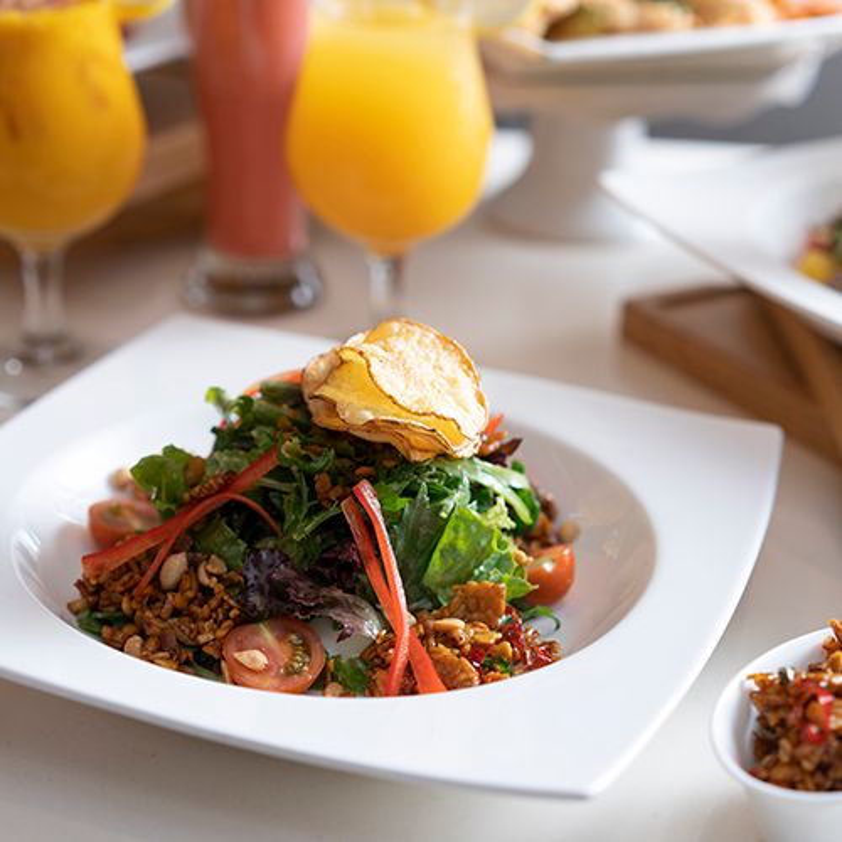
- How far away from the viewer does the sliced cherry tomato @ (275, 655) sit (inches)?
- From the look of it, the sliced cherry tomato @ (275, 655) is 27.4 inches from the camera.
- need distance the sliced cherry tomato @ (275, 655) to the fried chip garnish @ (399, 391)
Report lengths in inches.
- The distance of the sliced cherry tomato @ (275, 655) from the fried chip garnish @ (399, 391) is about 3.4 inches.
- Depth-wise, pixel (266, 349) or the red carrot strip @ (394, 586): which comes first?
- When pixel (266, 349) and the red carrot strip @ (394, 586) are compared by distance to the camera, the closer is the red carrot strip @ (394, 586).
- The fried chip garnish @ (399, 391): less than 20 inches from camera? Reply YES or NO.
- NO
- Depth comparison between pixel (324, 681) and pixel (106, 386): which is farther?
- Depth comparison of pixel (324, 681) and pixel (106, 386): the farther is pixel (106, 386).
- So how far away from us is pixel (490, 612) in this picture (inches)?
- From the lens, pixel (490, 612) is about 27.7 inches away.
